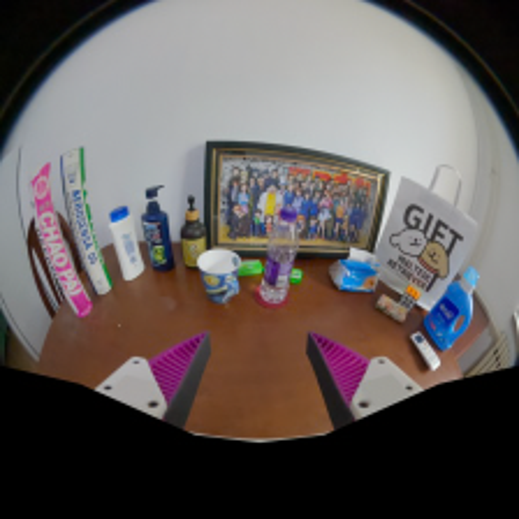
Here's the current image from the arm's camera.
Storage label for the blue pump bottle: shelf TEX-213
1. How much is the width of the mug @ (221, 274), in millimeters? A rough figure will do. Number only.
77
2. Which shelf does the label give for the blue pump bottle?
The label says the blue pump bottle goes on shelf TEX-213.
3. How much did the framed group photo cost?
Can't tell from the photo.
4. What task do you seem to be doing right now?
Your open gripper is facing assorted items on a table, perhaps to pick up or arrange one, but the exact task isn't clear.
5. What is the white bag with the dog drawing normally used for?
Carrying gifts or other items.
